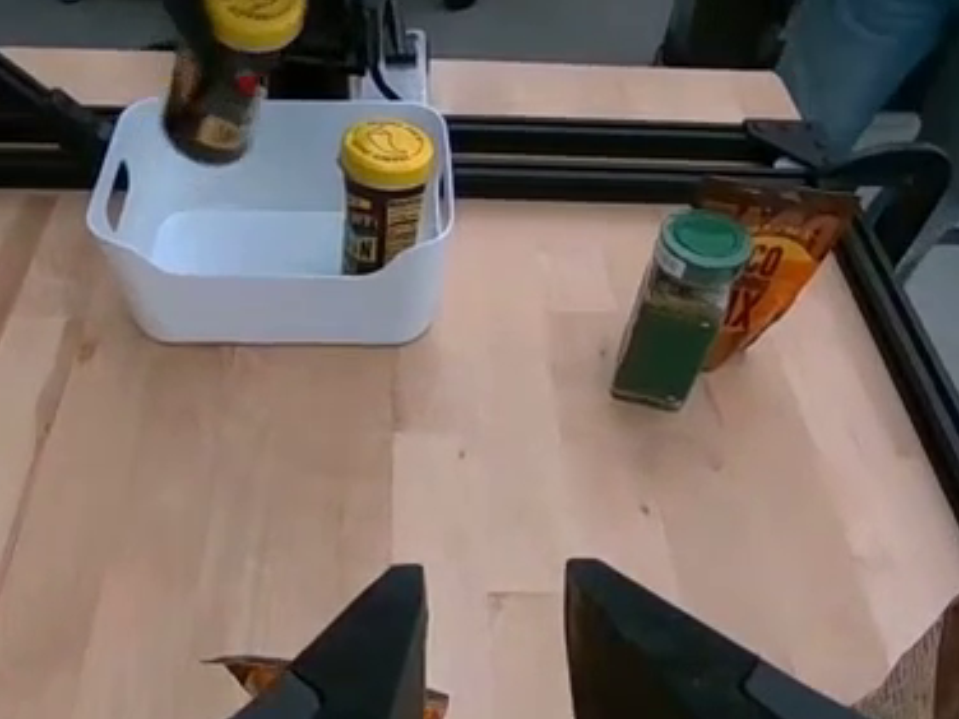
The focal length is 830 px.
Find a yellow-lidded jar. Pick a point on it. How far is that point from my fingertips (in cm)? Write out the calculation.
Where the fingertips would meet: at (486, 596), depth ≈ 10.9 cm
Yellow-lidded jar: at (388, 151), depth ≈ 43.2 cm
Ahead = object depth − fingertip depth = 43.2 − 10.9 = 32.3 cm
Right of the fingertips ≈ -2.0 cm
Down from the fingertips ≈ -17.7 cm
Total distance = √(ahead² + right² + down²) = √(32.3² + (-2.0)² + (-17.7)²) = 36.9 cm
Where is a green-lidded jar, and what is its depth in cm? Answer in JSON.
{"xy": [700, 253], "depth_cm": 39.7}
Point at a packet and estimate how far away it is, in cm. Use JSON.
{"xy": [797, 220], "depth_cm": 41.7}
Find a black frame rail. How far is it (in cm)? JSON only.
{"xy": [14, 144], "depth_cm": 58.0}
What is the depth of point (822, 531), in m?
0.431
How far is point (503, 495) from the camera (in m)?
0.437
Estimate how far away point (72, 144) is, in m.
0.546
